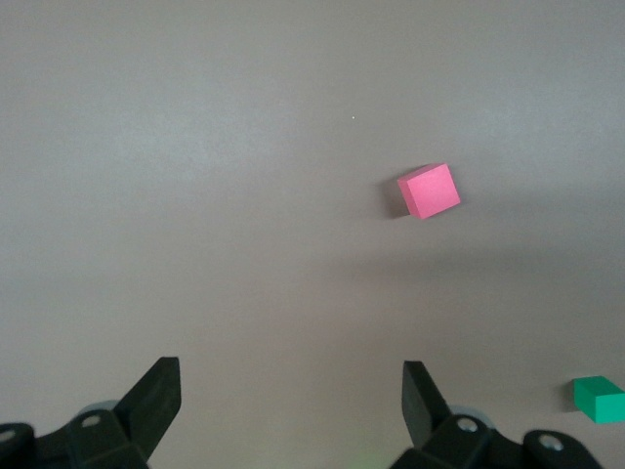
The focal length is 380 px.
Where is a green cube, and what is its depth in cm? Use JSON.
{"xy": [598, 399], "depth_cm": 59.3}
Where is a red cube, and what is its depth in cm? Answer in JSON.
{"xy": [428, 191], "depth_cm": 52.0}
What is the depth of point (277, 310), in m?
0.612
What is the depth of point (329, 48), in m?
0.538
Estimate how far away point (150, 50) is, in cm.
53.7
